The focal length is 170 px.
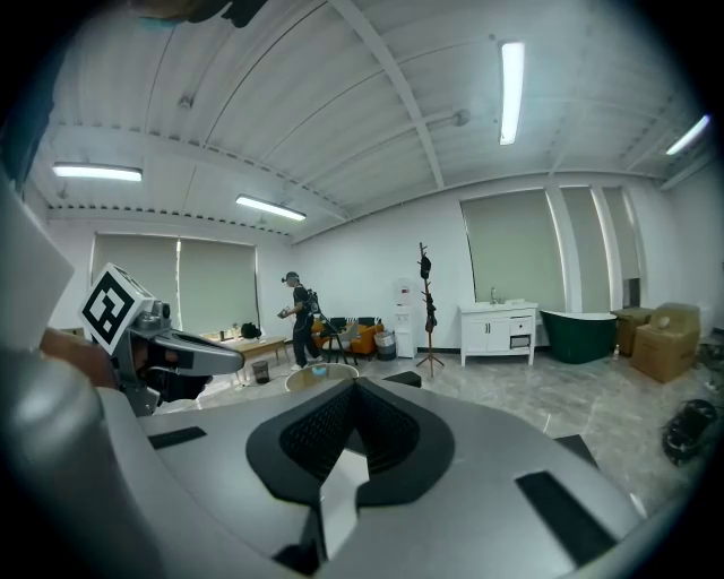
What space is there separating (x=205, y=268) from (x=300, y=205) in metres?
2.197

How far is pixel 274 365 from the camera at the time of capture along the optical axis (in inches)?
97.57

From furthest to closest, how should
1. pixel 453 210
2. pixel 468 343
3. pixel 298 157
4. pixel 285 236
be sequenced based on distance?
pixel 285 236 > pixel 453 210 > pixel 468 343 > pixel 298 157

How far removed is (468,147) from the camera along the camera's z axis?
1.539 metres

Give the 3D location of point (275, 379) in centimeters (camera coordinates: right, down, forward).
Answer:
(-113.5, 116.8, 201.5)

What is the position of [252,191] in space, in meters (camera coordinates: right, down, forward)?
(-1.592, -1.504, 2.075)

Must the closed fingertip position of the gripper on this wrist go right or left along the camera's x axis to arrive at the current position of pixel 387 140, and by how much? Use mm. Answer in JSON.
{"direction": "right", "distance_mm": 316}

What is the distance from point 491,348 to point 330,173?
3.123 metres

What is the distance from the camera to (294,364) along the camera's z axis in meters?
2.530

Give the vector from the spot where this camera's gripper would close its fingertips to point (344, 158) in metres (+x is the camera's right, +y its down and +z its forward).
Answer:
(-0.185, -1.709, 1.682)

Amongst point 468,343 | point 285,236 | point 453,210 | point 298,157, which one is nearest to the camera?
point 298,157

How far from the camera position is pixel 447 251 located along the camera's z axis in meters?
2.447

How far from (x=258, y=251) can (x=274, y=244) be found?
0.433 metres

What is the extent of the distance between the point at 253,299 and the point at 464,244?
415.6cm

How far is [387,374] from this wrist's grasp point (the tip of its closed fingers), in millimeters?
2218

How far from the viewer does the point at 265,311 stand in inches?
138.93

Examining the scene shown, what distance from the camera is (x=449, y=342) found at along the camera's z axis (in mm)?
2439

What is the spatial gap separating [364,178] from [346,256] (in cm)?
152.2

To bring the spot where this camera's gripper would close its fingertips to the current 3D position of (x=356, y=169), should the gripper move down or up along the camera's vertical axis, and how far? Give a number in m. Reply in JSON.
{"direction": "up", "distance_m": 1.721}

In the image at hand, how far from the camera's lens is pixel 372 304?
3.101 metres

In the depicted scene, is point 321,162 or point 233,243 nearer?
point 321,162

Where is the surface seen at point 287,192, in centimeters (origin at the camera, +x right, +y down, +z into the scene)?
(-101.0, -140.2, 209.0)

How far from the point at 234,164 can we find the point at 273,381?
2.708 metres

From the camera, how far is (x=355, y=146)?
160.1 centimetres

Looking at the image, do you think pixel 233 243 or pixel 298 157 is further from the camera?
pixel 233 243

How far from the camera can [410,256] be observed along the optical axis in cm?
274.4
